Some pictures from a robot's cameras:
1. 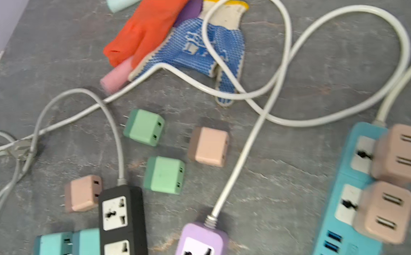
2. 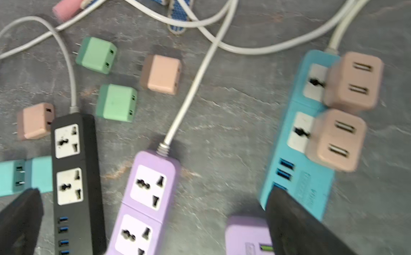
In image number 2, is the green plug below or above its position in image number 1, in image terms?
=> Above.
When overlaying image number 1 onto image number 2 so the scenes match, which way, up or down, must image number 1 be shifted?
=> Up.
